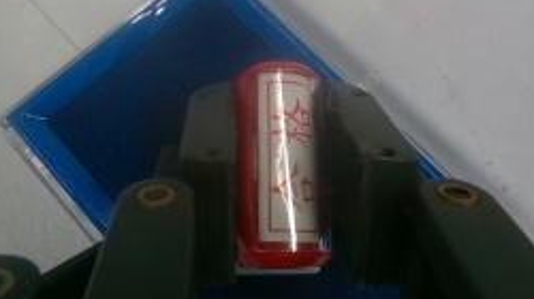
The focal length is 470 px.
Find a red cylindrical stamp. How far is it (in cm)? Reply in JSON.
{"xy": [278, 233], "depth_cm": 8.4}
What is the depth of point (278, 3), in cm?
17.0
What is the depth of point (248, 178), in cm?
8.8
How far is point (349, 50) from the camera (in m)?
0.165
